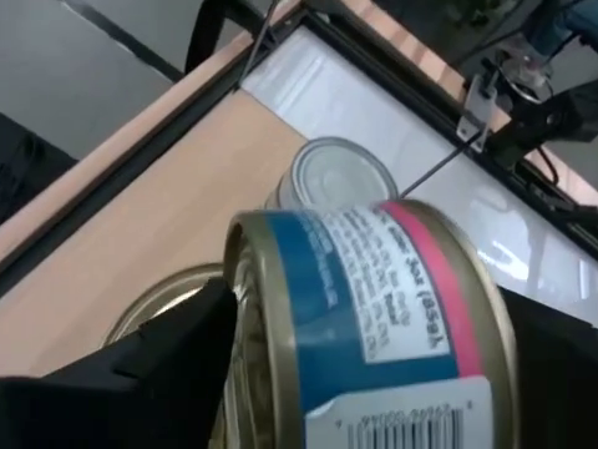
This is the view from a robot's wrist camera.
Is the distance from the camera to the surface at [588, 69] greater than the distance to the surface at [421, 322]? yep
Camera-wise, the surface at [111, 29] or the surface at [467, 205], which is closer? surface at [467, 205]
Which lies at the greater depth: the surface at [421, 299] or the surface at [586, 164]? surface at [586, 164]
